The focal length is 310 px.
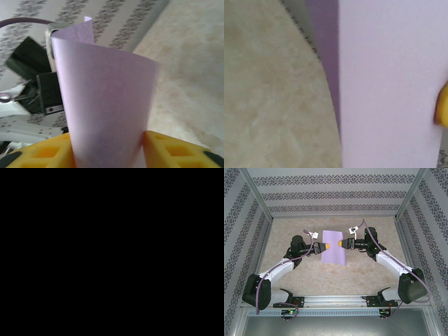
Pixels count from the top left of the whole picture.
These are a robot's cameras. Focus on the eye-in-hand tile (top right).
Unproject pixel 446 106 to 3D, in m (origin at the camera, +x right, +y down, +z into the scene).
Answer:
(0.047, 0.010, 0.132)

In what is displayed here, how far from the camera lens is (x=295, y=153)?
47.2 centimetres

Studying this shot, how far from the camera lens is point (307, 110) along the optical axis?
0.562 metres

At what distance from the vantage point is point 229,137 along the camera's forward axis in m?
0.390

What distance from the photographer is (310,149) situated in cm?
50.7

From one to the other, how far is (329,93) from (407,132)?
53.5 centimetres

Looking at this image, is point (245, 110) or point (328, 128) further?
point (328, 128)

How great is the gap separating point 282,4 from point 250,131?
0.375 m

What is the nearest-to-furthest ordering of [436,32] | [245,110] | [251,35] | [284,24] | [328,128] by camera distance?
1. [436,32]
2. [245,110]
3. [251,35]
4. [328,128]
5. [284,24]

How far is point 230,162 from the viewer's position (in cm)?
37.0

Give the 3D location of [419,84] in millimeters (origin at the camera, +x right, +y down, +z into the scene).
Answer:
(34, 0, 128)

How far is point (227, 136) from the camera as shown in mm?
387

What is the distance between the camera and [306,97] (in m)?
0.583

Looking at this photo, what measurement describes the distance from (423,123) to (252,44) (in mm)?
442

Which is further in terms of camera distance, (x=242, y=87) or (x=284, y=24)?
(x=284, y=24)

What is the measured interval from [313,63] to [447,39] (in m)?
0.546

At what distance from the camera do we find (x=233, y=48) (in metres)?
0.486

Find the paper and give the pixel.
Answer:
(396, 61)
